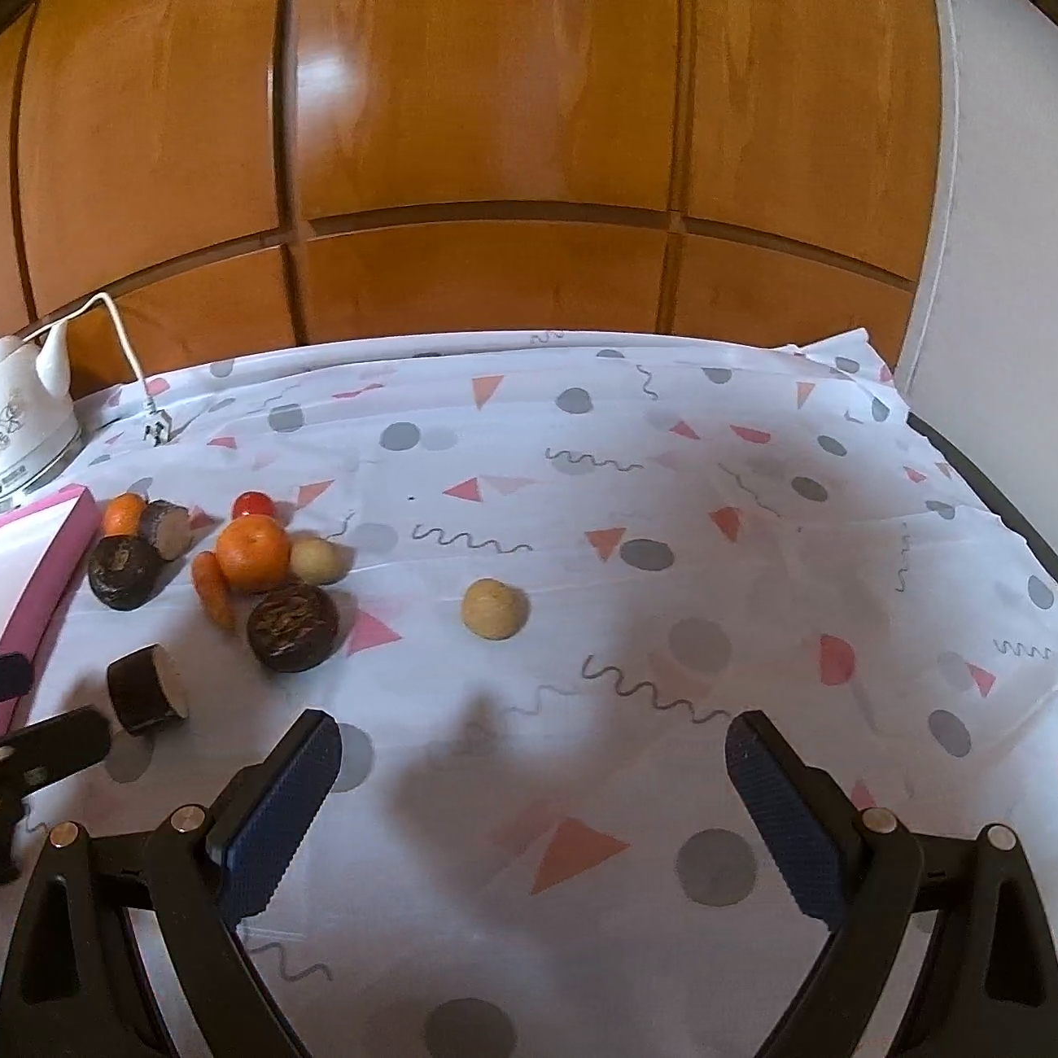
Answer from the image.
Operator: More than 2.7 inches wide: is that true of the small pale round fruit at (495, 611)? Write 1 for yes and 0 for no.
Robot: 0
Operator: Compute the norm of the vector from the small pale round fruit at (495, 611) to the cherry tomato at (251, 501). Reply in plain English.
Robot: Approximately 6.6 inches.
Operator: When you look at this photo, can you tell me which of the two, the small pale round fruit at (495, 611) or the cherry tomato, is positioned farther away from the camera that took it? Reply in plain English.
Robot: I think the cherry tomato.
